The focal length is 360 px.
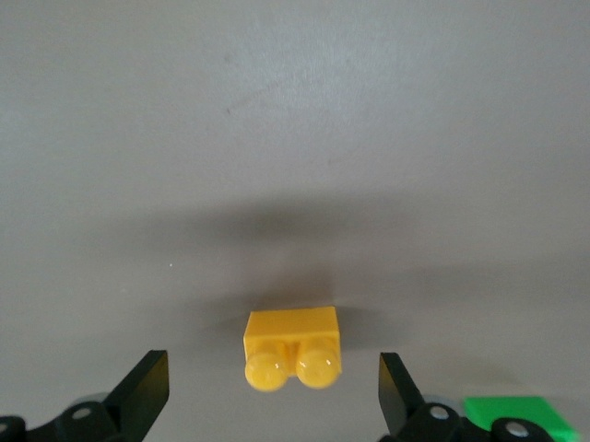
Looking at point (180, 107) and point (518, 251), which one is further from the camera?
point (518, 251)

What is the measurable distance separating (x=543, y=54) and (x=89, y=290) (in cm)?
34.6

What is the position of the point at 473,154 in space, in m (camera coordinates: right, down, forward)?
(0.117, -0.047, 0.238)

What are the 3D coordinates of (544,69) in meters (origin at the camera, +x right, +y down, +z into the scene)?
(0.157, -0.099, 0.226)

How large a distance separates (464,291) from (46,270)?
0.303 meters

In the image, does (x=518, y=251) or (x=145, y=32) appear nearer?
(x=145, y=32)

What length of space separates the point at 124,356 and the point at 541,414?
31.6 centimetres

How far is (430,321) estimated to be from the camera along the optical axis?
0.265 meters

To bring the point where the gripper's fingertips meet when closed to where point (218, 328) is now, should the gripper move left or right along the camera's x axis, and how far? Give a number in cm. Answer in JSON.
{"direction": "left", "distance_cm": 4.9}

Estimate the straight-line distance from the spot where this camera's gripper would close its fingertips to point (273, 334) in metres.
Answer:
0.065

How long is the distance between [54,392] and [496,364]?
34.5cm

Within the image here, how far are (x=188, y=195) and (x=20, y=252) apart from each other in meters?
0.130

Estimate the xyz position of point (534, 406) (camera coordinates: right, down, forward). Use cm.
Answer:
(18.0, 13.8, 27.0)

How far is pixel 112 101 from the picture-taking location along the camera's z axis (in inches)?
9.07

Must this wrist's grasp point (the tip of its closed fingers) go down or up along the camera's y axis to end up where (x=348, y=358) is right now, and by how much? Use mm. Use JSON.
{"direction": "down", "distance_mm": 40}

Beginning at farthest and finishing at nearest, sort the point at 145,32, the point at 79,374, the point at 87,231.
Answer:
1. the point at 79,374
2. the point at 87,231
3. the point at 145,32

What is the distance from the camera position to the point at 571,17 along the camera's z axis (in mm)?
219

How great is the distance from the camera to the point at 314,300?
10.28 inches

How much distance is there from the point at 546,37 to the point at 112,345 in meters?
0.366

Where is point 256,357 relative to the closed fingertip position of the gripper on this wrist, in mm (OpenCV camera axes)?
(-14, 17, 49)

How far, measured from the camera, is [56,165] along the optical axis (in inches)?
9.42

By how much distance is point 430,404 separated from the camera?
109mm

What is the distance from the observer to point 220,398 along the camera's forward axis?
0.279 metres

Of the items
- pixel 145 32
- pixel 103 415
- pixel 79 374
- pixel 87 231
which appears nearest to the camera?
pixel 103 415

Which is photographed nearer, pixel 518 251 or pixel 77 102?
pixel 77 102

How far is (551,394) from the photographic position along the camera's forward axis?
278mm

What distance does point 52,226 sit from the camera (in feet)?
0.816
